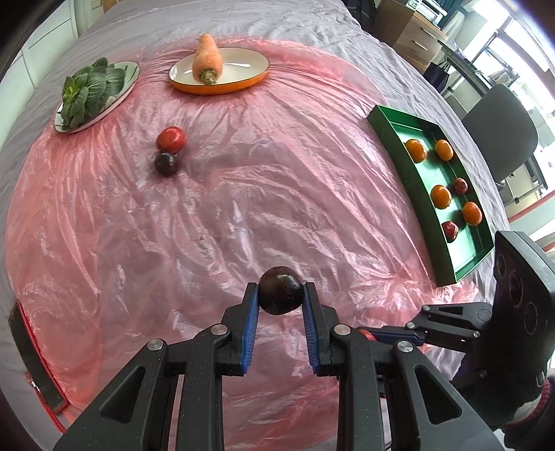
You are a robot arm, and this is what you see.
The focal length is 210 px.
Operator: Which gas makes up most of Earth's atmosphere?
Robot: Nitrogen makes up most of Earth's atmosphere.
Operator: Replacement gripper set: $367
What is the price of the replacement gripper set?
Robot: $367
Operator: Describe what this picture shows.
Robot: Black robotic grippers are over a table covered in pink plastic, with a dark round object between the nearer fingers and fruit and vegetables set around on plates and a tray.
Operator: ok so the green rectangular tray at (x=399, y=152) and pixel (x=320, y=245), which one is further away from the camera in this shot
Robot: The green rectangular tray at (x=399, y=152) is further.
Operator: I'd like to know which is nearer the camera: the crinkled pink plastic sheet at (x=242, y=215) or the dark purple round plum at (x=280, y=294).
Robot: That's the dark purple round plum.
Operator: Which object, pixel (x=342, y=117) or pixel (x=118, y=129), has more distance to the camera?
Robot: Farther: pixel (x=342, y=117)
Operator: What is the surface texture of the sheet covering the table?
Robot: Crinkled and shiny
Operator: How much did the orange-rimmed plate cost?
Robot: Can't tell from the photo
